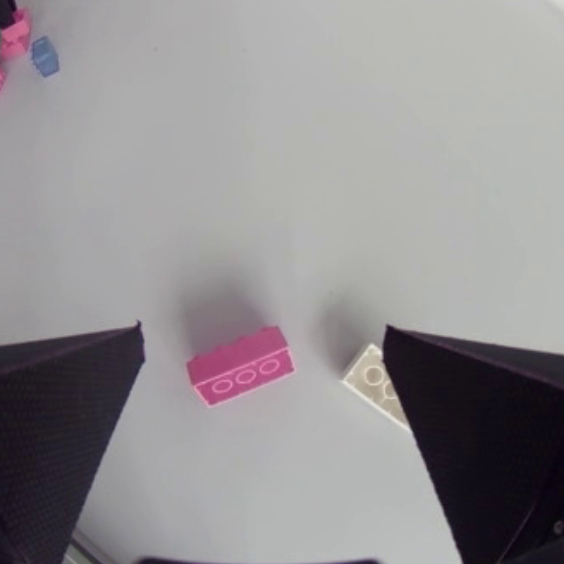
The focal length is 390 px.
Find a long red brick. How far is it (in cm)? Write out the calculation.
Position in the image: (236, 368)
Edges: (193, 385), (287, 347)
Size in pixels = sqrt((287 - 193)^2 + (385 - 347)^2) = 101 px
True size ≈ 6.1 cm
Distance from the camera = focal length * true size / size in pixels = 390 * 6.1 / 101 = 23.6 cm
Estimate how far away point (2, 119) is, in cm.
32.5
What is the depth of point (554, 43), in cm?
38.7
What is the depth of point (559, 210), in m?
0.301
